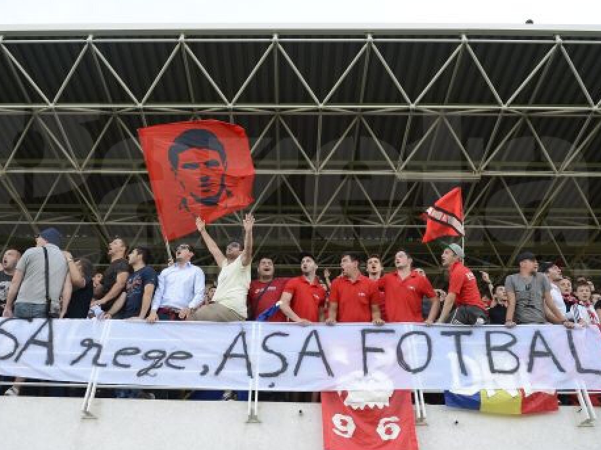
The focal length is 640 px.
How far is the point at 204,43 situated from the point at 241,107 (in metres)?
1.41

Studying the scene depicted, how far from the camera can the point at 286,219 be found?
17.0 meters

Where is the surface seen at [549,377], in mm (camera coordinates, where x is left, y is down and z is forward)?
(-2612, 1604, 6813)

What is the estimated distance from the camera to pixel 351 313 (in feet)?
23.9

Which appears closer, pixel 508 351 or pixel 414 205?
pixel 508 351

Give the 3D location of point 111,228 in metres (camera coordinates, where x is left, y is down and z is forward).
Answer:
(5.11, 0.10, 17.07)

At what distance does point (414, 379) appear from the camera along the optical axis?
667 centimetres

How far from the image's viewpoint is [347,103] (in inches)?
530

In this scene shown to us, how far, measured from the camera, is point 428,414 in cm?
655

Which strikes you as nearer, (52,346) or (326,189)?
(52,346)

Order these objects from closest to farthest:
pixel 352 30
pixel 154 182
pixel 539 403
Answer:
pixel 539 403 → pixel 154 182 → pixel 352 30

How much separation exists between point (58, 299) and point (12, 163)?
939 centimetres

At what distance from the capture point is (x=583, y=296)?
9031 mm

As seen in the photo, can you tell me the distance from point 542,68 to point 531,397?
828 cm

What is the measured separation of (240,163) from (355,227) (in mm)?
8864

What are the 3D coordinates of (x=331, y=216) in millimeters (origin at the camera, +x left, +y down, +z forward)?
(-811, -235, 16875)

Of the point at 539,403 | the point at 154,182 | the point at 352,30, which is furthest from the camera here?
the point at 352,30

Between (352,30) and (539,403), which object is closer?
(539,403)

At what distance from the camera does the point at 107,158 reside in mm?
14683

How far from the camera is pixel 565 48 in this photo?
1258 cm

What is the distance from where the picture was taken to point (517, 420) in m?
6.57

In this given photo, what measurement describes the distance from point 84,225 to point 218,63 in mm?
6895

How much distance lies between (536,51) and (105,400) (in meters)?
10.2
